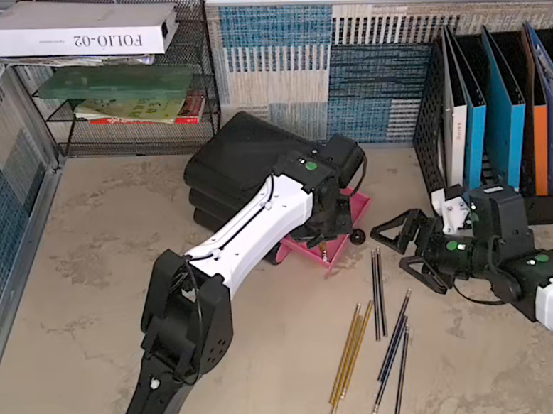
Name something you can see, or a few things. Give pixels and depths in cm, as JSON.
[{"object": "black plastic file organizer", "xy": [487, 113], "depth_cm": 87.2}, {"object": "white folio box", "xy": [73, 35], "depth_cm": 79.8}, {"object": "black mesh shelf rack", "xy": [165, 104], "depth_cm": 103.8}, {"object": "green book", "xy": [168, 84], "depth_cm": 101.7}]
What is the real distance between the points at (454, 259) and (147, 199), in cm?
67.9
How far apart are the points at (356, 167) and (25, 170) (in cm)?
76.1
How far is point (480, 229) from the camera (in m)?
0.690
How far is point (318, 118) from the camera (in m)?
1.223
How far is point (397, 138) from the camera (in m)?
1.272
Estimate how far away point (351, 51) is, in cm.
108.3
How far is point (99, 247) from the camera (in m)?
1.071
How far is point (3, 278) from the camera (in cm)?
106.7
